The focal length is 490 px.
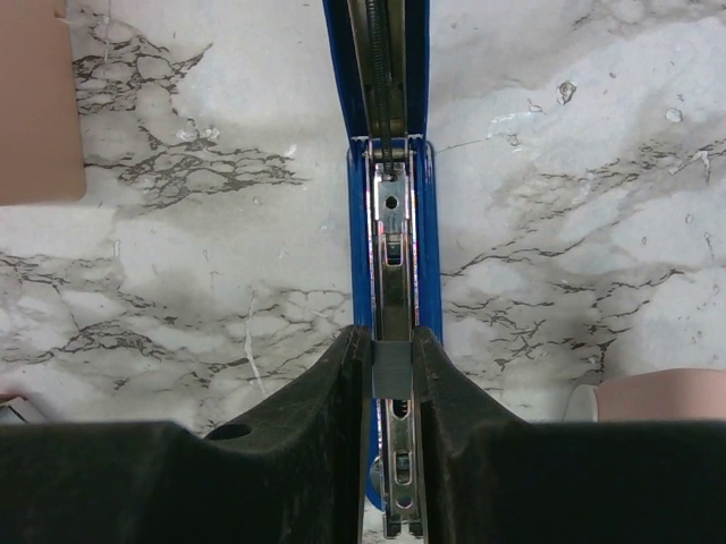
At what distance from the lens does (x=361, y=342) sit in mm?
129

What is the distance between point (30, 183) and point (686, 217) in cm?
23.2

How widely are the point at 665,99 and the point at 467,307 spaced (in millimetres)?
107

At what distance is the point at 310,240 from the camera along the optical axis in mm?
193

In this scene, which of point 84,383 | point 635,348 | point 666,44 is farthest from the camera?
point 84,383

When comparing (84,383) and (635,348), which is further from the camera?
(84,383)

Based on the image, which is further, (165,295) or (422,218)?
(165,295)

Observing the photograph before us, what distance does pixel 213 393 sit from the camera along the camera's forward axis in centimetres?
20.9

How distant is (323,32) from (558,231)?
0.373 ft

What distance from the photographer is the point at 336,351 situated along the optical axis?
0.119 metres

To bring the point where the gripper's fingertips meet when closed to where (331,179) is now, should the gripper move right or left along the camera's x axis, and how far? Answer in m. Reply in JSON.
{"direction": "left", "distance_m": 0.020}

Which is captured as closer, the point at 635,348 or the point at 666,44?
the point at 666,44

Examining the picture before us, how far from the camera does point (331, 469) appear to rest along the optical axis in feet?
0.256

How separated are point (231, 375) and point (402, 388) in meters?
0.083

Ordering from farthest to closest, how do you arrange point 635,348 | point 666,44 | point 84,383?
1. point 84,383
2. point 635,348
3. point 666,44

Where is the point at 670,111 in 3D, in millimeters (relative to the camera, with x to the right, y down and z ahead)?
(114, -59, 171)

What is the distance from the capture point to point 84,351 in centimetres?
21.1

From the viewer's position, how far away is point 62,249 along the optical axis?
8.01 inches

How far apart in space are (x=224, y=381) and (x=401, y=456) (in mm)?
84

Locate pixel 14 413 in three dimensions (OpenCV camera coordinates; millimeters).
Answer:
(-140, 57, 210)

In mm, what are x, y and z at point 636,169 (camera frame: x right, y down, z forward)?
(103, -39, 176)

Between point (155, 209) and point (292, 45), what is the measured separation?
8.0cm

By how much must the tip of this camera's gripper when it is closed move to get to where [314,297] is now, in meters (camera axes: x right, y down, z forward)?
(-0.028, -0.010, 0.049)

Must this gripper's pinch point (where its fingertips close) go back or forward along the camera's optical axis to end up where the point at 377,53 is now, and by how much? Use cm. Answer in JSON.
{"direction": "back", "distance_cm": 3.0}

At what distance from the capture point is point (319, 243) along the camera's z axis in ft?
0.633

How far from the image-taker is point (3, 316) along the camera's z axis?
0.693 feet

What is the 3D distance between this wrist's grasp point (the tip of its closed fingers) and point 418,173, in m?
0.054
